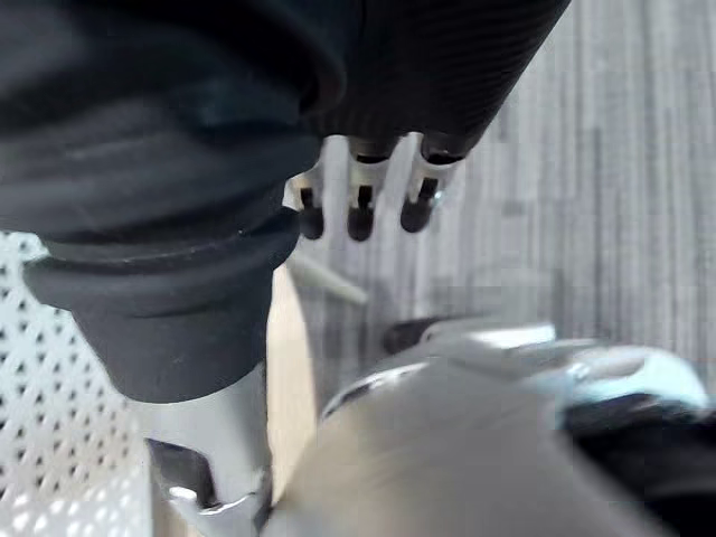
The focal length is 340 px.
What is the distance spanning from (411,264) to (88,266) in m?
0.61

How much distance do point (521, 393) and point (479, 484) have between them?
40 mm

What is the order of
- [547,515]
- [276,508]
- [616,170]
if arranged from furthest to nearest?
[616,170] > [276,508] > [547,515]

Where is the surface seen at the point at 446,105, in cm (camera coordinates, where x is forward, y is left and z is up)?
(7.9, -2.3, 4.1)

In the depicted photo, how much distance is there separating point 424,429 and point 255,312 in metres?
0.07

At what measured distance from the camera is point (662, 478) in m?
0.09

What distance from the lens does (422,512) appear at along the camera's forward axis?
0.259 feet

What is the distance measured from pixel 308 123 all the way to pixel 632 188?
0.74 m

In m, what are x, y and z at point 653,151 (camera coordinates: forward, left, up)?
(0.582, -0.534, 0.230)

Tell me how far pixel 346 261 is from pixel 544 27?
0.61 m

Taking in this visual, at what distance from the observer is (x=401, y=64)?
0.211 feet

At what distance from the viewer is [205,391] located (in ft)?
0.22

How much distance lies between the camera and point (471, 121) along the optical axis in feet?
0.28

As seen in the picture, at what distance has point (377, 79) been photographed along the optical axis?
69 mm

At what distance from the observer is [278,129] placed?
0.05 m

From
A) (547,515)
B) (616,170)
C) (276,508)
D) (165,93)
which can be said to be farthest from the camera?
(616,170)

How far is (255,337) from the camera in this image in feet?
0.22

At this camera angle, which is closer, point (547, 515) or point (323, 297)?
point (547, 515)

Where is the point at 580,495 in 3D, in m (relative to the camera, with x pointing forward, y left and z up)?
(0.079, -0.054, -0.050)

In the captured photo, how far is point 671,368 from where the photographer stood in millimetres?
179

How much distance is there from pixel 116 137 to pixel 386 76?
0.167 feet

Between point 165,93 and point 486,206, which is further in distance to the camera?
point 486,206

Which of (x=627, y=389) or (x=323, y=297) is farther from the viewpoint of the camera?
(x=323, y=297)
